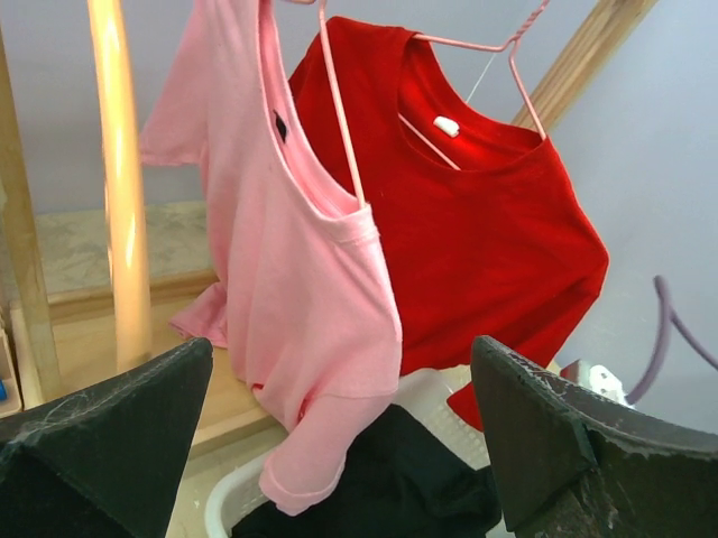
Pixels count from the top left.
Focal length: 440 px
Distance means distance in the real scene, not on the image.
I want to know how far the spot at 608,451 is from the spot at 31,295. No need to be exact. roughly 15 inches
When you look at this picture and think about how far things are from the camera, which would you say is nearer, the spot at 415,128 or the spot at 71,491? the spot at 71,491
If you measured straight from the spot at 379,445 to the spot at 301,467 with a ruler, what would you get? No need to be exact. roughly 4 inches
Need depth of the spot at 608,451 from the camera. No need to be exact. roughly 3 inches
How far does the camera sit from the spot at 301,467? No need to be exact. roughly 14 inches
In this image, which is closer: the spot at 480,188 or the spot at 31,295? the spot at 31,295
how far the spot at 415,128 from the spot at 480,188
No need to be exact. roughly 4 inches
